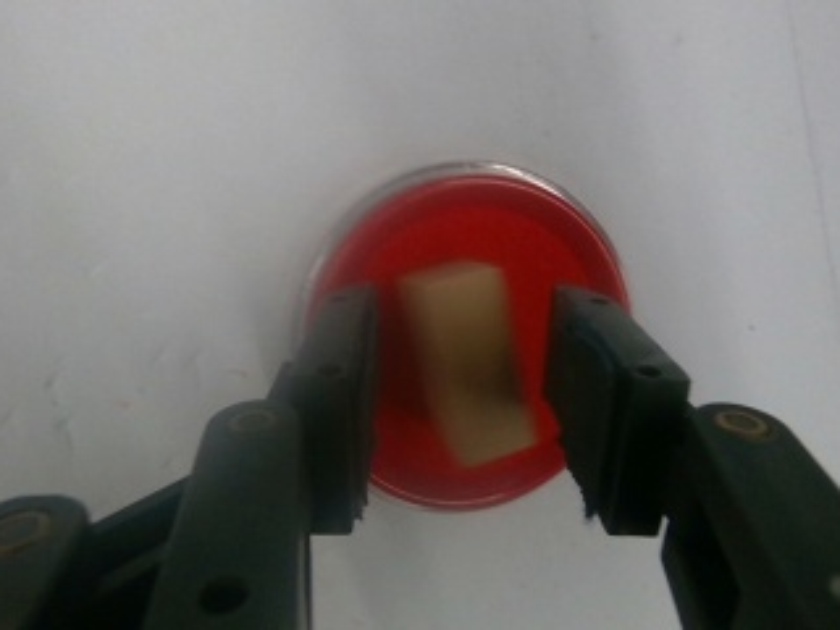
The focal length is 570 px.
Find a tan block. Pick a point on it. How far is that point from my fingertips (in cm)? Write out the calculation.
Where the fingertips would meet: at (461, 348), depth ≈ 11.2 cm
Tan block: at (465, 360), depth ≈ 9.9 cm
Ahead = object depth - fingertip depth = 9.9 - 11.2 = -1.3 cm
Right of the fingertips ≈ 0.0 cm
Down from the fingertips ≈ 0.1 cm
Total distance = √(ahead² + right² + down²) = √((-1.3)² + 0.0² + 0.1²) = 1.3 cm
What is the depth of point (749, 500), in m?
0.06
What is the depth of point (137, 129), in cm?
11.7
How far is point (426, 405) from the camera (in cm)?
11.7
